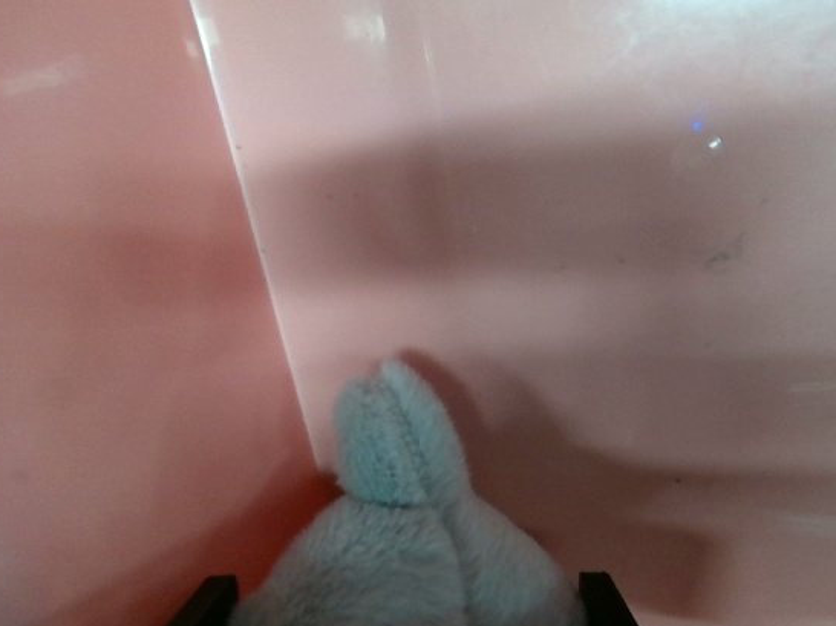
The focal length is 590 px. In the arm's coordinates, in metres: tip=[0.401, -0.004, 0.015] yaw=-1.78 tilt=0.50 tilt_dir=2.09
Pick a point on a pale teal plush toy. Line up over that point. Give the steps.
Pale teal plush toy: pixel (411, 616)
Where the gripper would land: (436, 539)
Gap right in the image ≈ 0.015 m, ignoring height (the point only appears left of the landing spot because of the viewpoint)
Gap up in the image ≈ 0.025 m, ignoring height (the point only appears below the landing spot because of the viewpoint)
Image right, in the arm's axes = (cos(yaw), sin(yaw)) = (cos(-1.78), sin(-1.78)) = (-0.208, -0.978)
Image up, in the arm's axes = (-sin(yaw), cos(yaw)) = (0.978, -0.208)
Move = gap right × image right + gap up × image up = 0.015 × (-0.208, -0.978) + 0.025 × (0.978, -0.208) = (0.021, -0.020) m
Goal = tip + move = (0.401, -0.004) + (0.021, -0.020) = (0.422, -0.024) m
Length of the move = √(0.021² + (-0.020)²) = 0.029 m
Lined up to begin with (within 0.02 m)? 0.029 ≥ 0.02, so no
